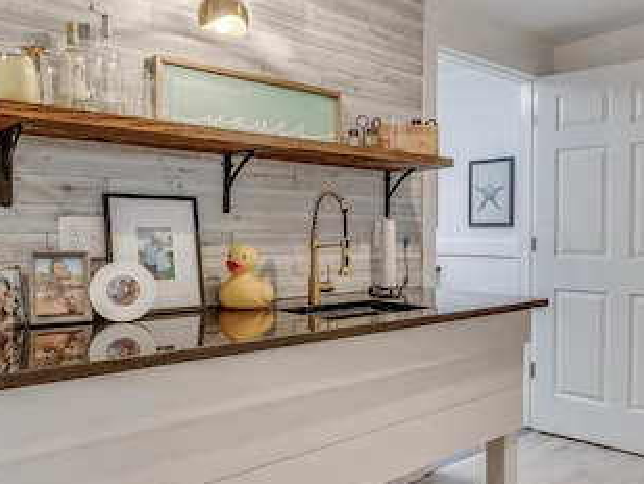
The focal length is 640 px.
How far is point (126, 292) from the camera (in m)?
1.687
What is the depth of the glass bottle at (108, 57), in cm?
172.6
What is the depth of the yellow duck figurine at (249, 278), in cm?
199.6
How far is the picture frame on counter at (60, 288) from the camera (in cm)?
166.5
